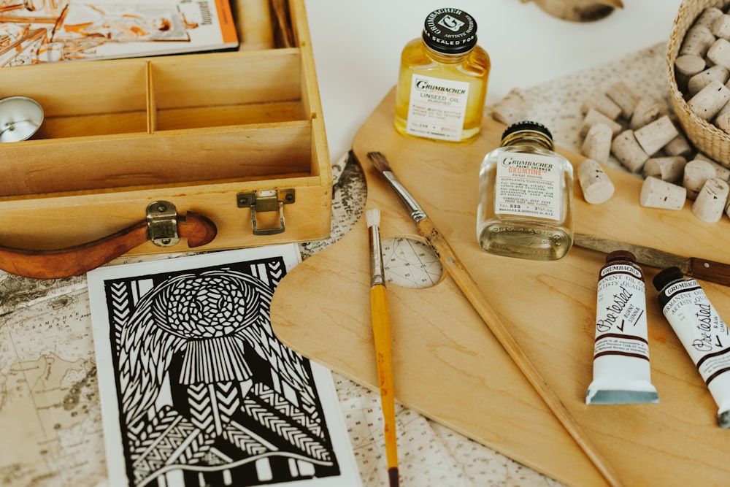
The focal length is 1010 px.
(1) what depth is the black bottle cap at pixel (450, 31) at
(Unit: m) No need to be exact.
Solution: 0.70 meters
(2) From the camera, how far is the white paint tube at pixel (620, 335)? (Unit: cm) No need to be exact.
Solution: 64 centimeters
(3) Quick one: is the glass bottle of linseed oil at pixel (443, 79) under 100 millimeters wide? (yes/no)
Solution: yes
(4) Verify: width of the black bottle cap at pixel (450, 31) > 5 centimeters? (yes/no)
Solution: no
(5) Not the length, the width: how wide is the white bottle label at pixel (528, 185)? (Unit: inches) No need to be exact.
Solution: 2 inches
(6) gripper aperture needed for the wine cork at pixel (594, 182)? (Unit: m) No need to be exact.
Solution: 0.02 meters
